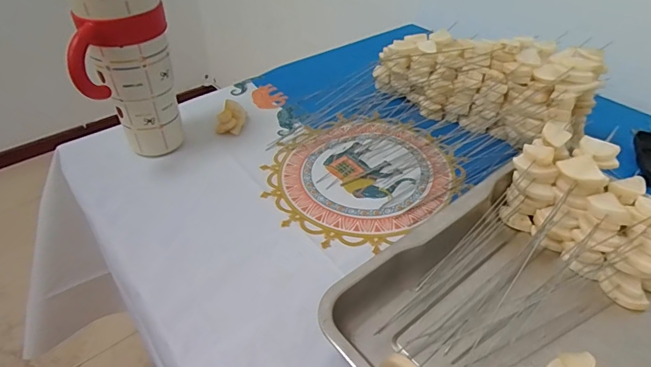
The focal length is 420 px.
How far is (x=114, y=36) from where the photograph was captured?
500 mm

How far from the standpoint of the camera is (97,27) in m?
0.48

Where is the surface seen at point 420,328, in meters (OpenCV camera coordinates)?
(0.093, 0.141, 0.411)

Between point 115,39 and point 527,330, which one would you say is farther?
point 115,39

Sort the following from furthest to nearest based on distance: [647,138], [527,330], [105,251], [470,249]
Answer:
1. [647,138]
2. [105,251]
3. [470,249]
4. [527,330]

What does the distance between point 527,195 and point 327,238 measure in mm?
239

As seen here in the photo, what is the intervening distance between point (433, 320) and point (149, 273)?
0.31 m

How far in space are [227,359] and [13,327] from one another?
48.84 inches

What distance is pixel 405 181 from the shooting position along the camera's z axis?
579 millimetres

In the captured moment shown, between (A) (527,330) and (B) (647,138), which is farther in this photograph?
(B) (647,138)

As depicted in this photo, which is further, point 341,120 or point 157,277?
point 341,120

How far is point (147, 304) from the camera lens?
0.44m

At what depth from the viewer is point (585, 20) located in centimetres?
75.5

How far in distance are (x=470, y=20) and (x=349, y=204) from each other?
1.840 feet

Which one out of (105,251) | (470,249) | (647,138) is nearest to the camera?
(470,249)

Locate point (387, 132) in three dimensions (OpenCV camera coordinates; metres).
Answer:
(0.097, -0.080, 0.661)

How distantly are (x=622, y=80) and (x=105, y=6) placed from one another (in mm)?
820

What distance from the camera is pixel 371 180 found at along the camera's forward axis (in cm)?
58.5

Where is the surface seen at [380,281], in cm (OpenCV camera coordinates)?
(5.4, 9.7, 41.8)

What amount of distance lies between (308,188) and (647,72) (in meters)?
0.62

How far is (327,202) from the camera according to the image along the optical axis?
1.814ft

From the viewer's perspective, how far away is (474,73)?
62.9 cm

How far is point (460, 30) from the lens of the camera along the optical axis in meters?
0.89
